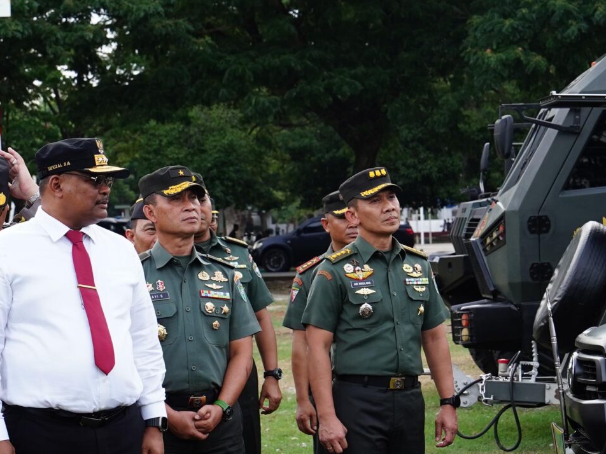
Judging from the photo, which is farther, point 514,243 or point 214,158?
point 214,158

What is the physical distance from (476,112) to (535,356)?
23147 mm

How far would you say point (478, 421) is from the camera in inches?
562

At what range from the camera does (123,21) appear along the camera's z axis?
29930 mm

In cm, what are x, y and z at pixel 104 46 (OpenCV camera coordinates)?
(-386, -350, 3074)

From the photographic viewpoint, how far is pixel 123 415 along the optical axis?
556 cm

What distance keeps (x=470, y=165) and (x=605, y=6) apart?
54.0 feet

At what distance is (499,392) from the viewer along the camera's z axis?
390 inches

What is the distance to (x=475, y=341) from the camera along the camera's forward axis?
12.4 m

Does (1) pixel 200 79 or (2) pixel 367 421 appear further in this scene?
(1) pixel 200 79

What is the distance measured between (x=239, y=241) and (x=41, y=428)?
2411 mm

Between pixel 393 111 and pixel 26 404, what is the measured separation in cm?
2722

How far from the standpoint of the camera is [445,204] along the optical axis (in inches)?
1964

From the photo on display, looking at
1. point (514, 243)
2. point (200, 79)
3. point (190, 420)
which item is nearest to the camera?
point (190, 420)

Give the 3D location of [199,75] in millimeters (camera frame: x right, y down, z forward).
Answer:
(-2085, -3031, 31827)

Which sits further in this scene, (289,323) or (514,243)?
(514,243)

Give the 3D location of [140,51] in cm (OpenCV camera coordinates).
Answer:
(-320, -345, 3113)

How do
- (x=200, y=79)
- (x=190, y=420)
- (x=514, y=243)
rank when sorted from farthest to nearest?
1. (x=200, y=79)
2. (x=514, y=243)
3. (x=190, y=420)

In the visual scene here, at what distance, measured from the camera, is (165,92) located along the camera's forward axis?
31.8 meters

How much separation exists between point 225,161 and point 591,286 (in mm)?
38662

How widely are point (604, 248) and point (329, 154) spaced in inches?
1404

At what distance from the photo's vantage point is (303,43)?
108 ft

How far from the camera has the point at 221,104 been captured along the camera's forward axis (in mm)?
35089
